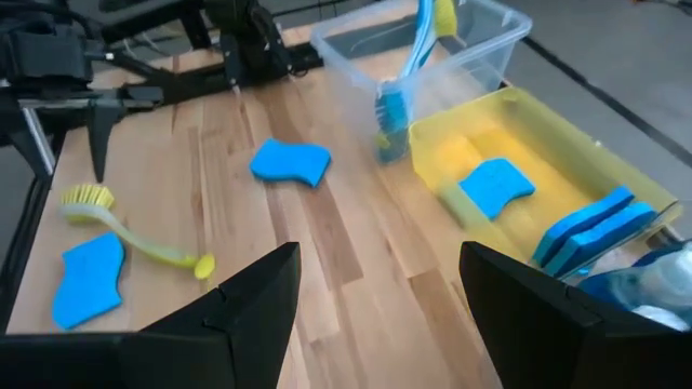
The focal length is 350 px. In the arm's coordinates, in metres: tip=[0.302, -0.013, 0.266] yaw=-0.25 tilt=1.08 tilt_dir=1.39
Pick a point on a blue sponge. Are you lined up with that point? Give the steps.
Blue sponge: at (88, 297)
Spot straight below the gripper: below the picture
Error right in the picture ≈ -0.344 m
Error up in the picture ≈ 0.112 m
Picture right, in the arm's axes = (cos(yaw), sin(yaw)) = (cos(-0.25), sin(-0.25)) = (0.969, -0.247)
Picture up, in the arm's axes = (-sin(yaw), cos(yaw)) = (0.247, 0.969)
Move = error right × picture right + error up × picture up = -0.344 × (0.969, -0.247) + 0.112 × (0.247, 0.969) = (-0.306, 0.193) m
New position = tip + move = (0.302, -0.013) + (-0.306, 0.193) = (-0.004, 0.180) m
Distance to move = √((-0.306)² + 0.193²) = 0.362 m
Lined up (within 0.02 m)? 0.362 ≥ 0.02, so no
